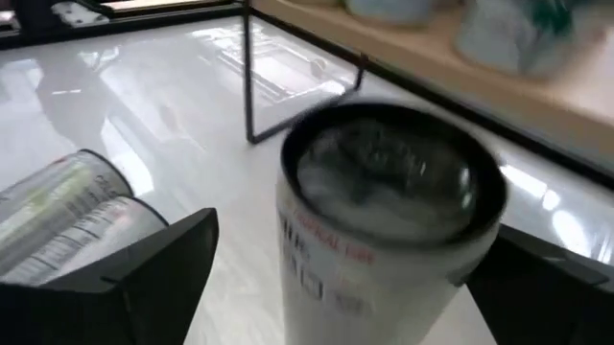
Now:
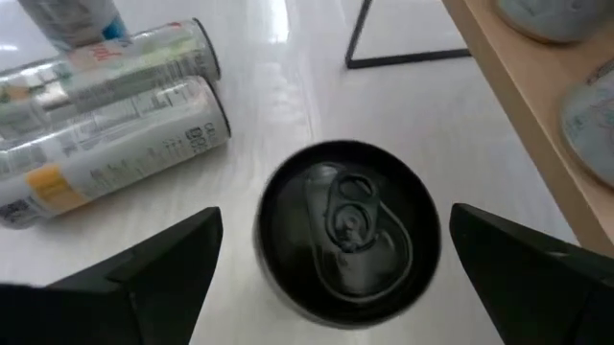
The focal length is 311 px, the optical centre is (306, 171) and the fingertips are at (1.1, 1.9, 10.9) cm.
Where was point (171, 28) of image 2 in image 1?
[55, 167]
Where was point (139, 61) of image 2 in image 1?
[25, 215]
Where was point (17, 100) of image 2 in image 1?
out of view
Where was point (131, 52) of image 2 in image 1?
[9, 208]
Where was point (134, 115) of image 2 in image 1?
[49, 268]
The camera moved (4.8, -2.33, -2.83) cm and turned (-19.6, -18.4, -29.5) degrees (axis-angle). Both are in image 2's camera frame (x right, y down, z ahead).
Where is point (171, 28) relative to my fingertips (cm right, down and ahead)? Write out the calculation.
Same point in image 1: (55, 167)
Lens distortion: small
Without the rotation = (55, 167) rotated by (19.6, 18.4, 29.5) degrees = (224, -26)
Disparity in y = -26 − 28 = -54 px
Pixels from centre = -26 − 171 = -197 px
Depth = (focal length × move down − pixels from centre × move ahead) ÷ disparity = (311 × (-2.33) − (-197) × (-2.83)) ÷ (-54) = (-724.63 − 557.51) ÷ (-54) = -1282.14 ÷ (-54) = 23.7 cm
Right of the camera ≈ -10.4 cm
Down from the camera ≈ -11.1 cm
Offset = (right, down, depth) − fingertips = (-10.4, -11.1, 23.7) − (1.1, 1.9, 10.9) = (-11.5, -13.0, 12.8) cm
Between the fingers? no
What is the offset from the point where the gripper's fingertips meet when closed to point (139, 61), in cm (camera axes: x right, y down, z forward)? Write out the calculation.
Same point in image 1: (25, 215)
Lens distortion: small
Without the rotation = (25, 215) rotated by (19.6, 18.4, 29.5) degrees = (191, 8)
Disparity in y = 8 − 61 = -53 px
Pixels from centre = 8 − 171 = -163 px
Depth = (focal length × move down − pixels from centre × move ahead) ÷ disparity = (311 × (-2.33) − (-163) × (-2.83)) ÷ (-53) = (-724.63 − 461.29) ÷ (-53) = -1185.92 ÷ (-53) = 22.4 cm
Right of the camera = (x − centre x) × depth ÷ focal length = (139 − 306) × 22.4 ÷ 311 = -12.0 cm
Down from the camera = (y − centre y) × depth ÷ focal length = (61 − 171) × 22.4 ÷ 311 = -7.9 cm
Offset = (right, down, depth) − fingertips = (-12.0, -7.9, 22.4) − (1.1, 1.9, 10.9) = (-13.1, -9.8, 11.5) cm
Between the fingers? no
